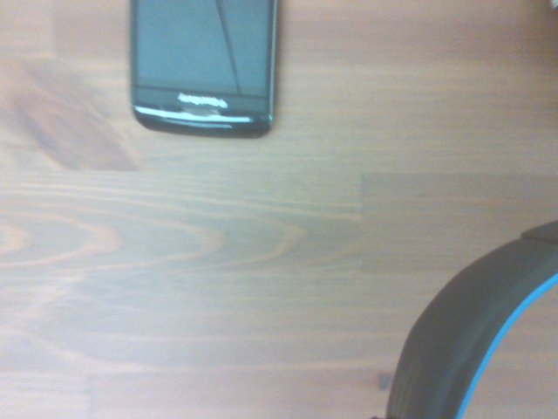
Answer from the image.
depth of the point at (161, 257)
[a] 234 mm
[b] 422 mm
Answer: [a] 234 mm
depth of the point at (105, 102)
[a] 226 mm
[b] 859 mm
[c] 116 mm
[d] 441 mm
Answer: [a] 226 mm
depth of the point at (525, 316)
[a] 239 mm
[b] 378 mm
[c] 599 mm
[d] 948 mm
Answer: [a] 239 mm
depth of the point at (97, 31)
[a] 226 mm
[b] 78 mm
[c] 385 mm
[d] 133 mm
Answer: [a] 226 mm
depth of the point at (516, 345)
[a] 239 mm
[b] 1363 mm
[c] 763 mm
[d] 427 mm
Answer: [a] 239 mm
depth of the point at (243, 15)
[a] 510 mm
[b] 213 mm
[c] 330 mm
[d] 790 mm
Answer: [b] 213 mm
